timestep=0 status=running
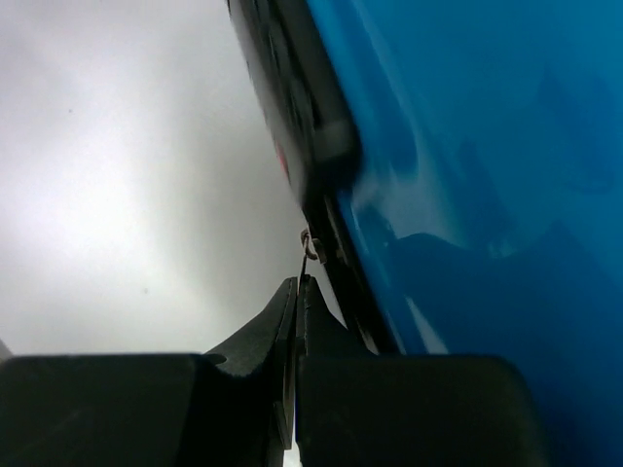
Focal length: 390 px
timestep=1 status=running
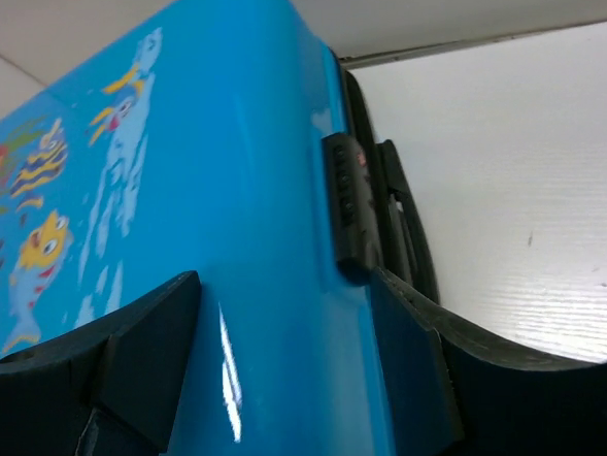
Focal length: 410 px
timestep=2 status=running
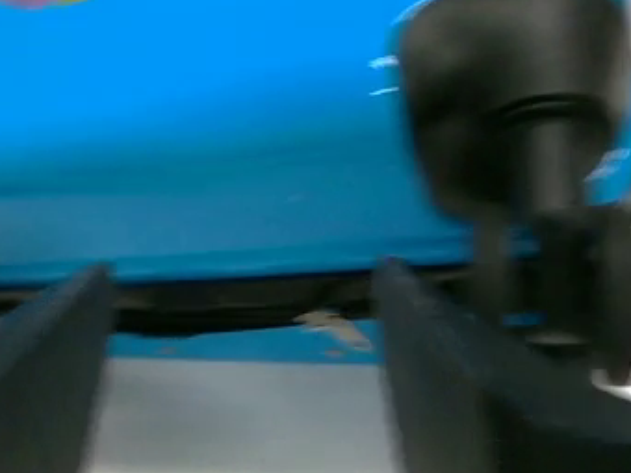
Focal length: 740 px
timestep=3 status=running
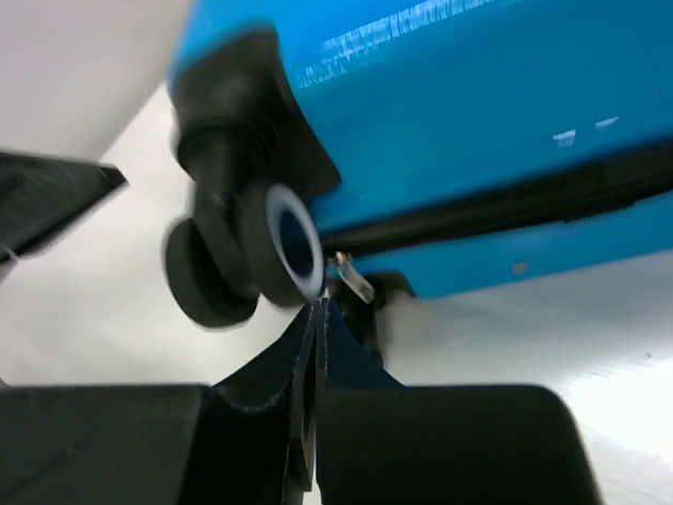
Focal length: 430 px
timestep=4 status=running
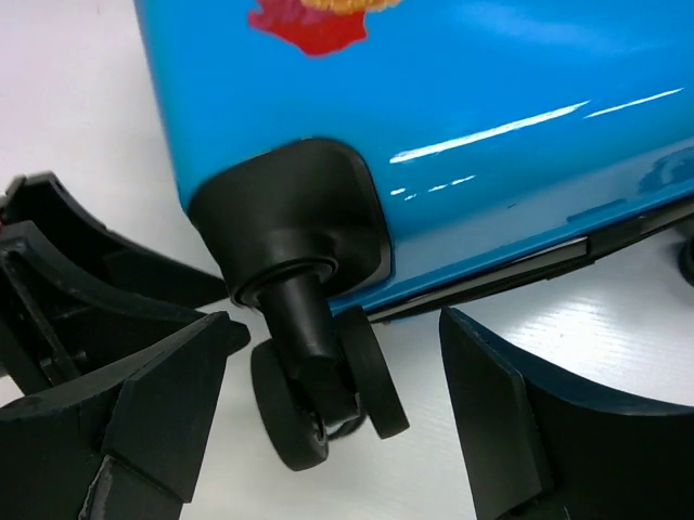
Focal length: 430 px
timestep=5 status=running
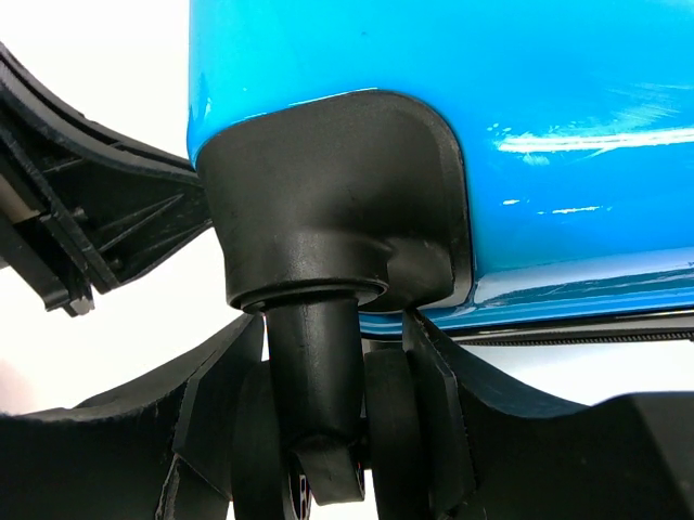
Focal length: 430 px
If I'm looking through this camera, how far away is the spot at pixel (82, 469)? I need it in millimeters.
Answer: 53 mm.
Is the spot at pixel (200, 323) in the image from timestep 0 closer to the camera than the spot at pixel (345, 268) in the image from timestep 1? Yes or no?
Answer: No.
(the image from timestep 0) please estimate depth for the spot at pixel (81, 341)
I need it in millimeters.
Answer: 246 mm.
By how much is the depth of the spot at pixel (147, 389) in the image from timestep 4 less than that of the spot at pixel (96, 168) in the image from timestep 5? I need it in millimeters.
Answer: 87 mm.
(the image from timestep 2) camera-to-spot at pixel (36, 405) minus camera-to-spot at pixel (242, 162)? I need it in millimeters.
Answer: -145 mm.
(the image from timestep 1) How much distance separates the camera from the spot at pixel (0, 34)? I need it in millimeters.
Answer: 691 mm.
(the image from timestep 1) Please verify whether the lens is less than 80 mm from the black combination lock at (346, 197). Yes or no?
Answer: No.
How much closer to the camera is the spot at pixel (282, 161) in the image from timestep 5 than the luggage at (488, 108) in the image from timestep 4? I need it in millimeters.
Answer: 55 mm.
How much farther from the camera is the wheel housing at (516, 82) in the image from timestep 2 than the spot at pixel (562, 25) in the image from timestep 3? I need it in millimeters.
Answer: 66 mm.
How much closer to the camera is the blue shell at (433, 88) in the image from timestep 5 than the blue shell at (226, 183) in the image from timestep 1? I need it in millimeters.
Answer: 70 mm.
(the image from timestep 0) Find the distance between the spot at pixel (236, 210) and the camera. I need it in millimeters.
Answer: 261 mm.
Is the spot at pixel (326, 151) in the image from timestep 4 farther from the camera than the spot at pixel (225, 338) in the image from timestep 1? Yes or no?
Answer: Yes.
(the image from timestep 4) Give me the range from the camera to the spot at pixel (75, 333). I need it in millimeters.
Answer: 179 mm.
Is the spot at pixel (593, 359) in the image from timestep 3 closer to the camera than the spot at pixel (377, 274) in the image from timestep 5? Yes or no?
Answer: No.
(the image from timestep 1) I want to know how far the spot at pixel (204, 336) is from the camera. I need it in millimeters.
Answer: 142 mm.
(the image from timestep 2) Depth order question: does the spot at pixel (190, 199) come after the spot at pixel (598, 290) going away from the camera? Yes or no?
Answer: Yes.
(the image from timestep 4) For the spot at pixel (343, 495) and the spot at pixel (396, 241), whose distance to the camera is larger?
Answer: The spot at pixel (343, 495).
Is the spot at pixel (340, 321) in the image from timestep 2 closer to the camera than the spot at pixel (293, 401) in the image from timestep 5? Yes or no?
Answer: No.
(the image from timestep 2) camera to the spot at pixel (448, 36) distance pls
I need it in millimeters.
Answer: 217 mm.
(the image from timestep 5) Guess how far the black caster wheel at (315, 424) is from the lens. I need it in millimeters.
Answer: 104 mm.
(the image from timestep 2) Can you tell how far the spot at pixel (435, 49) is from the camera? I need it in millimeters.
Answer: 217 mm.
